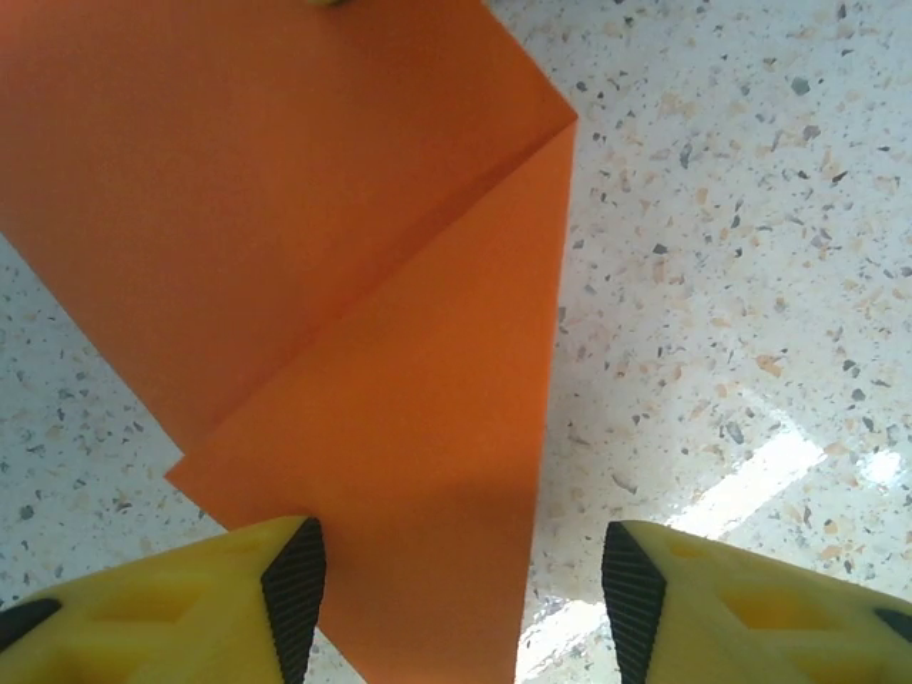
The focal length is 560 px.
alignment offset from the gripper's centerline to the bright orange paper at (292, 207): 3.9 cm left, then 4.3 cm up.
